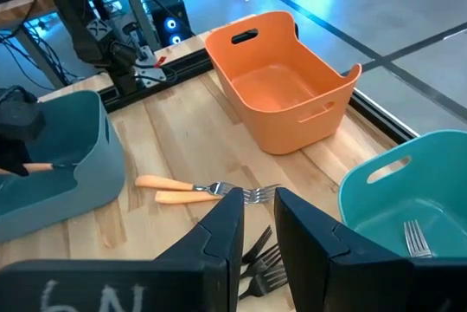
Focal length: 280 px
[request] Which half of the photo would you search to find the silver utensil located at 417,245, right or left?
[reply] right
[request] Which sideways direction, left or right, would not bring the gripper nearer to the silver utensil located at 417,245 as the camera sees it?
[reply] left
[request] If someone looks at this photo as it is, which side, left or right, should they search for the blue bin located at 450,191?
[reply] right
